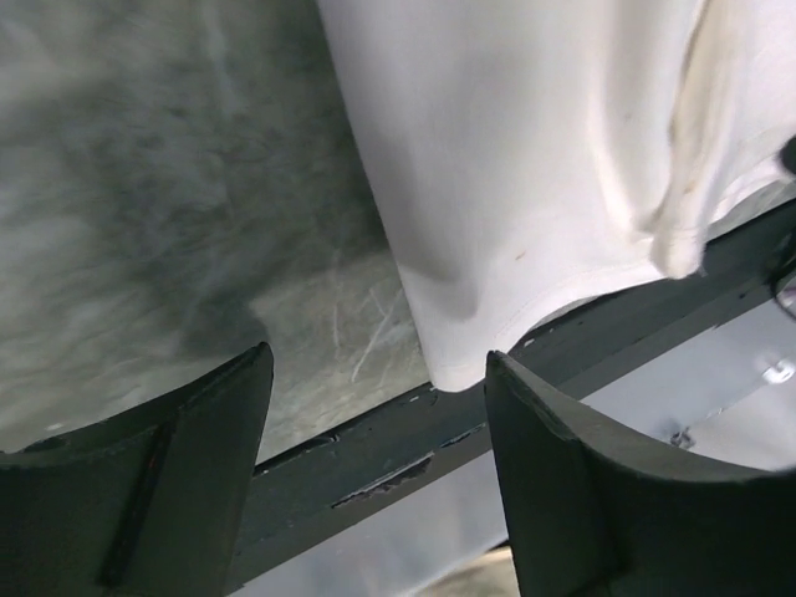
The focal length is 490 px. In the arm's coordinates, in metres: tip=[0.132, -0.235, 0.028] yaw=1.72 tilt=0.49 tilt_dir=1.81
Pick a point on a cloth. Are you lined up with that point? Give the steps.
Cloth: at (556, 148)
Where the gripper would land: (348, 311)
Error right in the image ~ 0.068 m
Error up in the image ~ 0.045 m
Image right, in the arm's axes = (cos(yaw), sin(yaw)) = (cos(1.72), sin(1.72)) = (-0.149, 0.989)
Image up, in the arm's axes = (-sin(yaw), cos(yaw)) = (-0.989, -0.149)
Move = error right * image right + error up * image up = 0.068 * (-0.149, 0.989) + 0.045 * (-0.989, -0.149) = (-0.055, 0.061) m
Target = tip + move = (0.132, -0.235) + (-0.055, 0.061) = (0.077, -0.174) m
Distance to move = sqrt((-0.055)**2 + 0.061**2) = 0.082 m
Lined up (within 0.02 m)? 0.082 >= 0.02, so no
